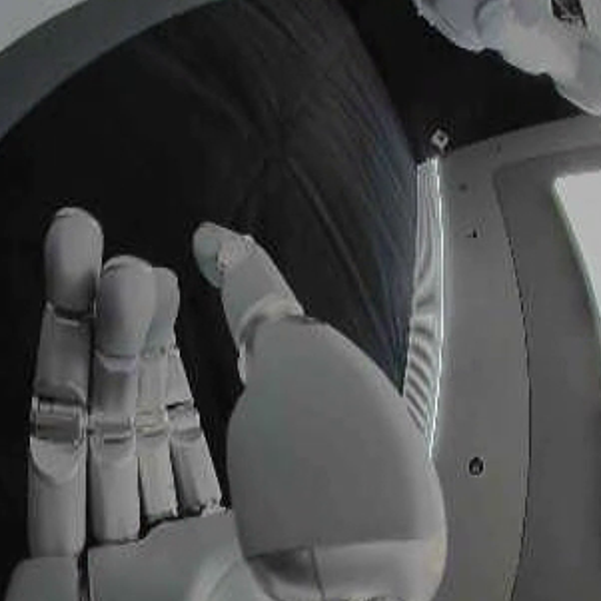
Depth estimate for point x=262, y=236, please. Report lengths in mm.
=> 806 mm
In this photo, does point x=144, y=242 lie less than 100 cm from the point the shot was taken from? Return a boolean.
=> true
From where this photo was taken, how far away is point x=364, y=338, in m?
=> 1.195 m
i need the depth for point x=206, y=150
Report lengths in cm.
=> 68.2 cm
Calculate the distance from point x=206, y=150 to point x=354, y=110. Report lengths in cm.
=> 122.6 cm
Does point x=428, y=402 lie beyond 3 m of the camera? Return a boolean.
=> false
